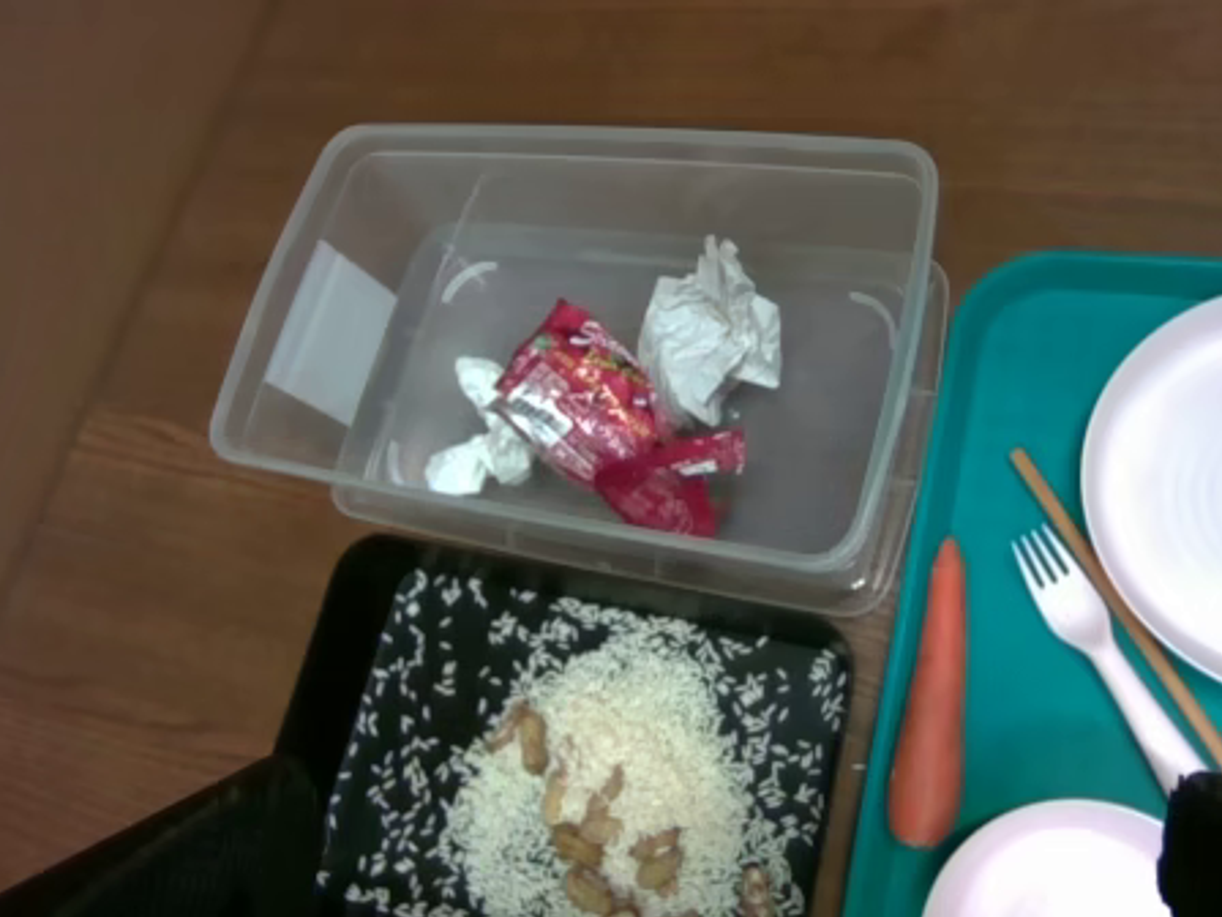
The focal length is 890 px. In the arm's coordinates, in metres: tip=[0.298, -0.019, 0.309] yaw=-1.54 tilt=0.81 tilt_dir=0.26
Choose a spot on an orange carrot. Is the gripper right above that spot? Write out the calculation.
Orange carrot: pixel (926, 776)
Where the gripper would land: (899, 802)
Gap right in the image ≈ 0.011 m
Gap up in the image ≈ 0.011 m
Image right, in the arm's axes = (cos(yaw), sin(yaw)) = (cos(-1.54), sin(-1.54)) = (0.031, -1.000)
Image up, in the arm's axes = (-sin(yaw), cos(yaw)) = (1.000, 0.031)
Move = gap right × image right + gap up × image up = 0.011 × (0.031, -1.000) + 0.011 × (1.000, 0.031) = (0.011, -0.011) m
Goal = tip + move = (0.298, -0.019) + (0.011, -0.011) = (0.309, -0.030) m
Length of the move = √(0.011² + (-0.011)²) = 0.016 m
Lined up (within 0.02 m)? 0.016 < 0.02, so yes
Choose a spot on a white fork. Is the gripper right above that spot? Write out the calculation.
White fork: pixel (1065, 599)
Where the gripper would land: (899, 802)
Gap right in the image ≈ 0.074 m
Gap up in the image ≈ 0.085 m
Image right, in the arm's axes = (cos(yaw), sin(yaw)) = (cos(-1.54), sin(-1.54)) = (0.031, -1.000)
Image up, in the arm's axes = (-sin(yaw), cos(yaw)) = (1.000, 0.031)
Move = gap right × image right + gap up × image up = 0.074 × (0.031, -1.000) + 0.085 × (1.000, 0.031) = (0.087, -0.071) m
Goal = tip + move = (0.298, -0.019) + (0.087, -0.071) = (0.385, -0.090) m
Length of the move = √(0.087² + (-0.071)²) = 0.112 m
Lined up (within 0.02 m)? 0.112 ≥ 0.02, so no
